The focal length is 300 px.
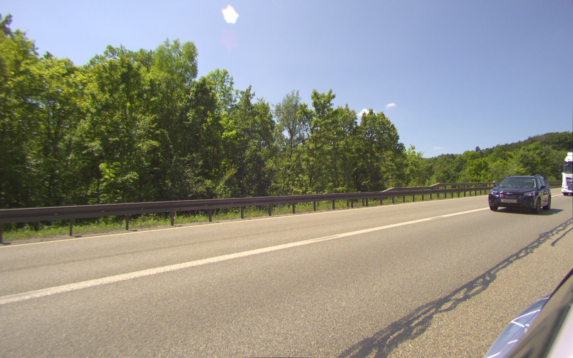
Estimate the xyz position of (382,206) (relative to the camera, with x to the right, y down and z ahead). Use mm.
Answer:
(5178, 1544, 15352)

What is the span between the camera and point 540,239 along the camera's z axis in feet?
24.2

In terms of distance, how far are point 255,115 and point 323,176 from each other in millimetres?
7396

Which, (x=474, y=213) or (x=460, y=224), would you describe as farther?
(x=474, y=213)

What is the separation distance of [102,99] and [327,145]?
16.3 metres

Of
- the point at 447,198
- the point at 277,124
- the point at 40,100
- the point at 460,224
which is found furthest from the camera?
the point at 277,124

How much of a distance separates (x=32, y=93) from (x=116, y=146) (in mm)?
5878

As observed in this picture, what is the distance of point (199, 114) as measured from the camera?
18.8 m

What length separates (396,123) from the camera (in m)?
30.1

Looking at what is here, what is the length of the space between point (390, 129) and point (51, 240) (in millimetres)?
27574

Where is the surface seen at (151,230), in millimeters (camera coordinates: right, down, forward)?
(-3691, 1474, 8328)

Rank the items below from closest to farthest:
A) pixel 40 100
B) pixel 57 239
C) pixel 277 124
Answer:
1. pixel 57 239
2. pixel 40 100
3. pixel 277 124

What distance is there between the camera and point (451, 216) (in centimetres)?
1155

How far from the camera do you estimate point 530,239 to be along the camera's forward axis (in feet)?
23.8

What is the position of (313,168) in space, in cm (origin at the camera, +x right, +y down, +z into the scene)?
(259, -61, 2512)

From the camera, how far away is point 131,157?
534 inches

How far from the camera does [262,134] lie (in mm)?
24250

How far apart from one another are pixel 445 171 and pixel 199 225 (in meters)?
84.0

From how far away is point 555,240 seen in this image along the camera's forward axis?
7.16 meters

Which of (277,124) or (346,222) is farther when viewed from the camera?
(277,124)

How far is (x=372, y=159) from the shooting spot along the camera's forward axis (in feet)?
96.9

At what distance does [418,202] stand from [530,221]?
25.1 feet

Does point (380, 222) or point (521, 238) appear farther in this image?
point (380, 222)
